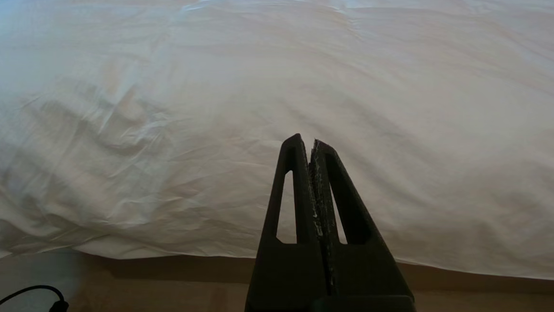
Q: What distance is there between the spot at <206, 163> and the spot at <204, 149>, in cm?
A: 1.8 centimetres
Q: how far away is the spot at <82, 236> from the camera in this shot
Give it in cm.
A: 48.4 centimetres
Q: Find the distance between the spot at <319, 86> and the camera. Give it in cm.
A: 39.7 centimetres
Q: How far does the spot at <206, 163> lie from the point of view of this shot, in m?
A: 0.385 metres
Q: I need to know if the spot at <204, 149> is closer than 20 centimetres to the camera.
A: no
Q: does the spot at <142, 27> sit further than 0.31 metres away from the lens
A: yes
